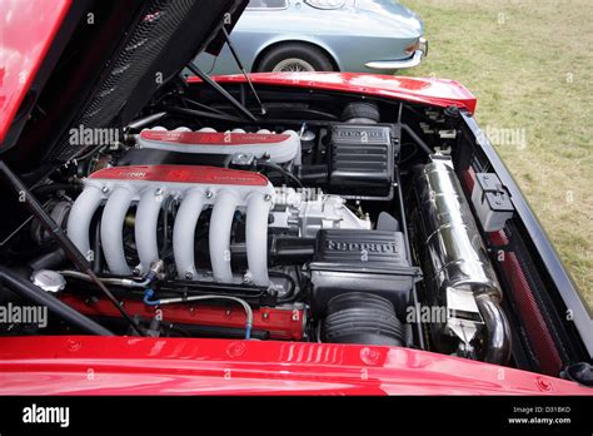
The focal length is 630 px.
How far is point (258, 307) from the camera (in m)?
1.885
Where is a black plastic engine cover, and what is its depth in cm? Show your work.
Position in the image: (360, 267)
Endpoints: (309, 266), (419, 269)
Span in pixels = √((419 − 309)² + (269 − 266)²) = 110 px
True span ≈ 31.4 cm
Depth = focal length × true span / span in pixels = 630 × 31.4 / 110 = 179.8 cm
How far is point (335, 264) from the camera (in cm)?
179.7
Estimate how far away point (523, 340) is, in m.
1.797
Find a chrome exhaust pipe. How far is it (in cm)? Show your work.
Position in the image: (458, 267)
Endpoints: (430, 157), (486, 360)
Span in pixels = √((486 − 430)² + (360 − 157)²) = 211 px
True span ≈ 60.6 cm
Depth = focal length × true span / span in pixels = 630 × 60.6 / 211 = 180.9 cm
